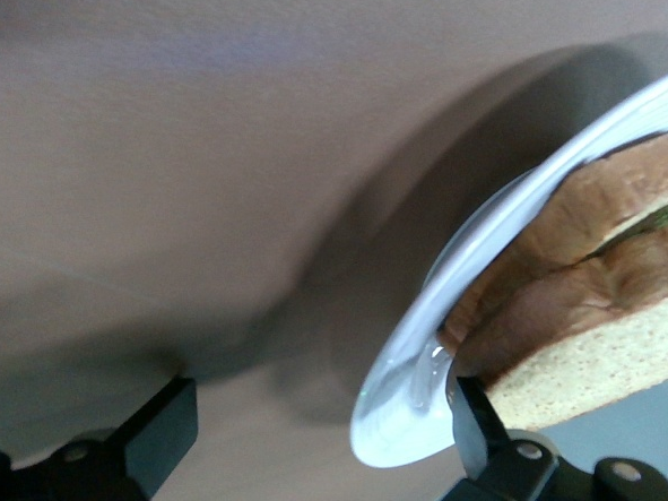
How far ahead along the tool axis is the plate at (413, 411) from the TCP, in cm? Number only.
2.7
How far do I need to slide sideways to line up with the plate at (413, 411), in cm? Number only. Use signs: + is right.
3.6
